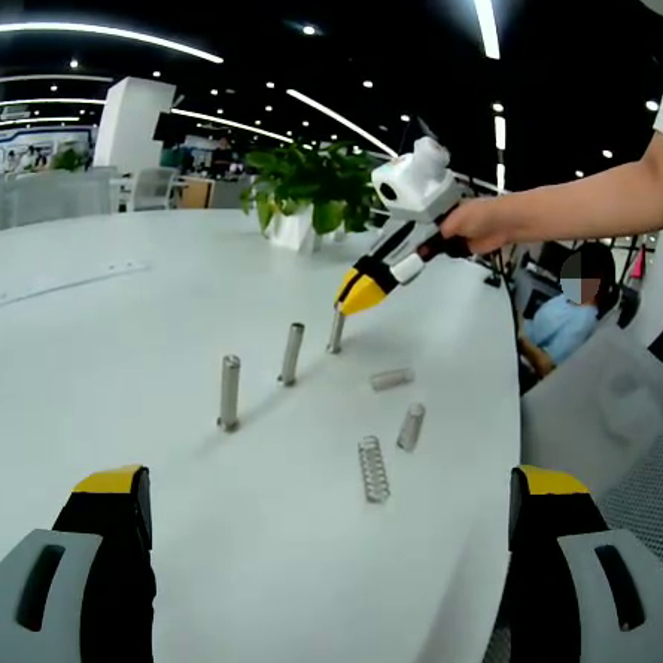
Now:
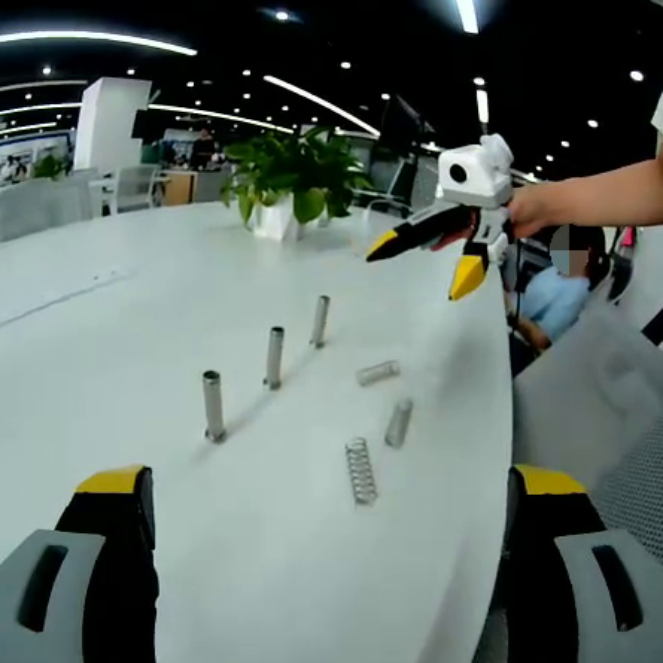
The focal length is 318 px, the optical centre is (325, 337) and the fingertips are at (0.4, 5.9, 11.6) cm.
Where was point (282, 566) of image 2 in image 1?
[289, 561]
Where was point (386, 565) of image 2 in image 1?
[395, 564]
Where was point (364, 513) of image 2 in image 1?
[375, 512]
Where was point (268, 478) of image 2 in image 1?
[280, 471]
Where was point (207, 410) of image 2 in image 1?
[223, 396]
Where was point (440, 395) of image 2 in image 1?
[450, 402]
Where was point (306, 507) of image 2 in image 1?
[316, 502]
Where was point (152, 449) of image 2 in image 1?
[161, 434]
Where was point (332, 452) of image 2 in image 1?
[345, 451]
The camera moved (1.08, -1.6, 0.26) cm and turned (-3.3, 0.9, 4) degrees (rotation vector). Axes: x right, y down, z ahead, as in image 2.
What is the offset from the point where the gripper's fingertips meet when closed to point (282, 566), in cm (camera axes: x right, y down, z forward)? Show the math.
Same point in image 1: (289, 561)
Lens distortion: too large to triangulate
Depth ≈ 14.1 cm
Right of the camera ≈ -2.4 cm
Down from the camera ≈ 12.8 cm
From the fingertips = (right, down, depth) − fingertips = (-2.4, 12.8, 14.1) − (0.4, 5.9, 11.6) = (-2.8, 6.9, 2.5) cm
If I closed now, would that point be between the fingertips? no
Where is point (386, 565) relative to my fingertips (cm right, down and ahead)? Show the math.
Same point in image 1: (395, 564)
Lens distortion: too large to triangulate
Depth ≈ 14.9 cm
Right of the camera ≈ 3.6 cm
Down from the camera ≈ 13.5 cm
From the fingertips = (right, down, depth) − fingertips = (3.6, 13.5, 14.9) − (0.4, 5.9, 11.6) = (3.2, 7.6, 3.3) cm
If I closed now, would that point be between the fingertips? no
